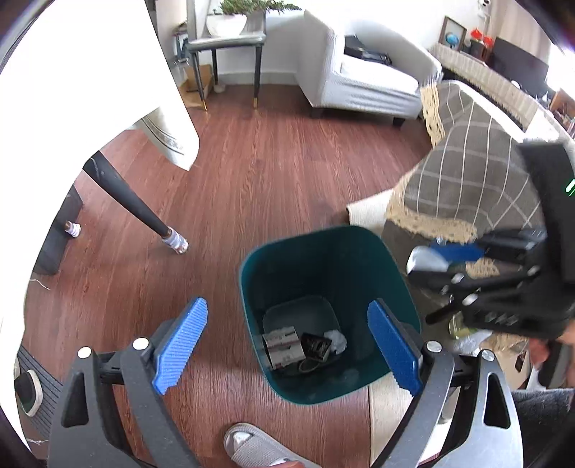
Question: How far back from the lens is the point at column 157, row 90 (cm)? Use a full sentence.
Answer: Relative to the camera, the point at column 157, row 90 sits at a depth of 22.0 centimeters.

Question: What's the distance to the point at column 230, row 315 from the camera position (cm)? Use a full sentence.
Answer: Measured from the camera, the point at column 230, row 315 is 51.8 centimeters away.

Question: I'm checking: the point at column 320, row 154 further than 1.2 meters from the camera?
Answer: nope

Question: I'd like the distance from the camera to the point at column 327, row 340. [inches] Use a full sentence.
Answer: Relative to the camera, the point at column 327, row 340 sits at a depth of 17.7 inches.

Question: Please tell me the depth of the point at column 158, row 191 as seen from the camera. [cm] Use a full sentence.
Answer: From the viewpoint of this photo, the point at column 158, row 191 is 71.5 centimeters away.

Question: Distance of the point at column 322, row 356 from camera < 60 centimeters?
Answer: yep

